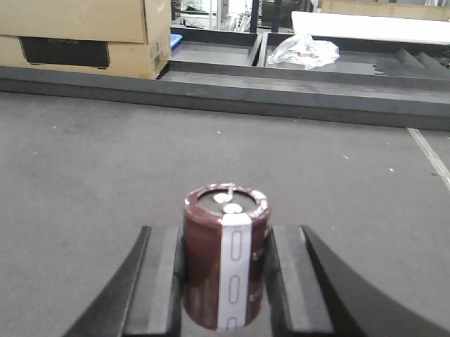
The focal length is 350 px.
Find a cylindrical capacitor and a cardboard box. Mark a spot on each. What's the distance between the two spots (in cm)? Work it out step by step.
Cylindrical capacitor: pixel (226, 214), depth: about 10.9 cm
Cardboard box: pixel (117, 38), depth: about 91.8 cm
Difference in the image plane: about 43.2 cm
Depth difference = 91.8 - 10.9 = 80.9 cm
Total distance = sqrt(difference in the image plane^2 + depth difference^2) = sqrt(43.2^2 + 80.9^2) = 91.7 cm
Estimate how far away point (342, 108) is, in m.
0.904
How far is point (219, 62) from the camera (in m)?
1.590
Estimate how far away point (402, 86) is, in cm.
111.3
